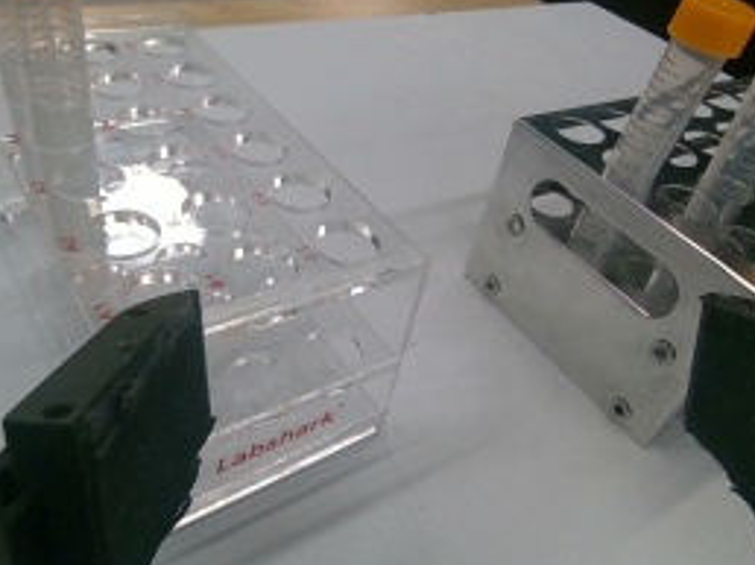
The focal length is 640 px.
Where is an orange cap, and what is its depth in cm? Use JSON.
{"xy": [712, 21], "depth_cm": 17.1}
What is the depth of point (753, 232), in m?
0.195
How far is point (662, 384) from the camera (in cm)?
20.6
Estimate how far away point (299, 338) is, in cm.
16.2
